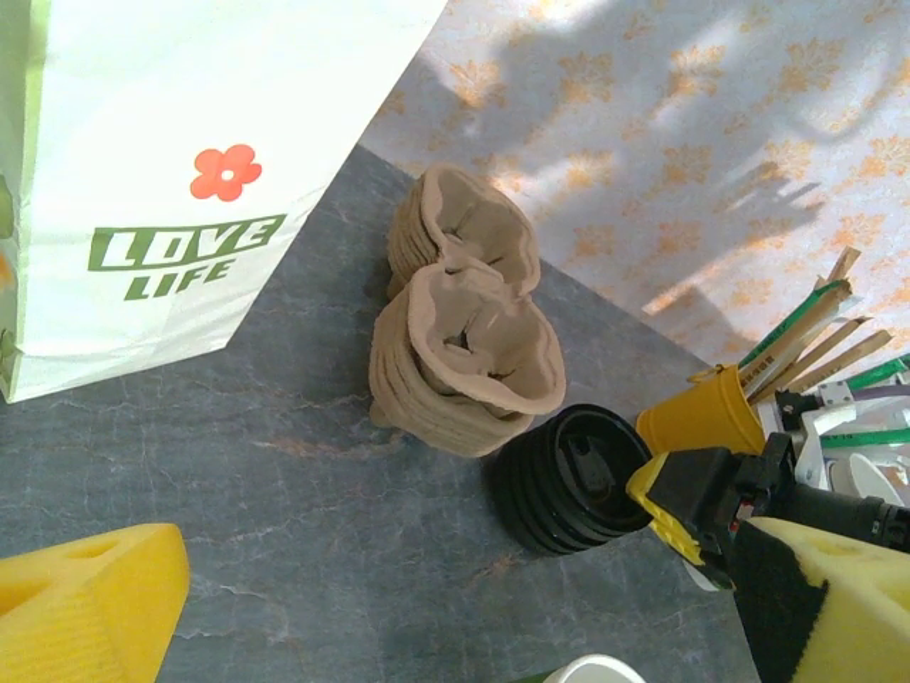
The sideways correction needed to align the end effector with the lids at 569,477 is 2.9 in right.
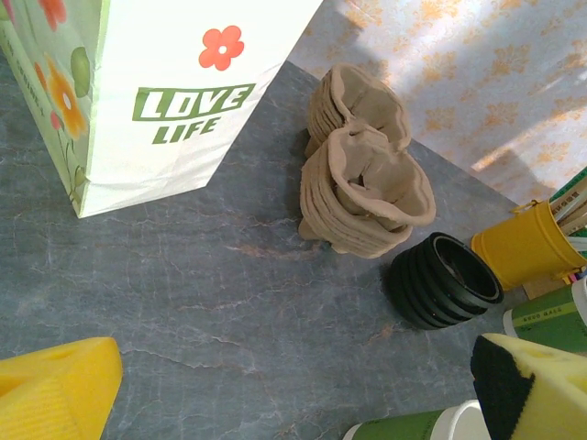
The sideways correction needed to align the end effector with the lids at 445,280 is 5.5 in right.
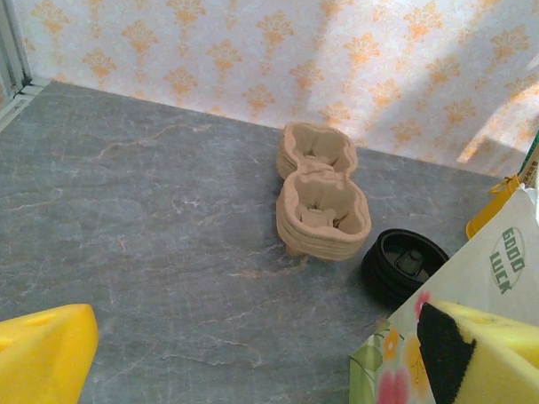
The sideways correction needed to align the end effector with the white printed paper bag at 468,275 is 5.2 in right.
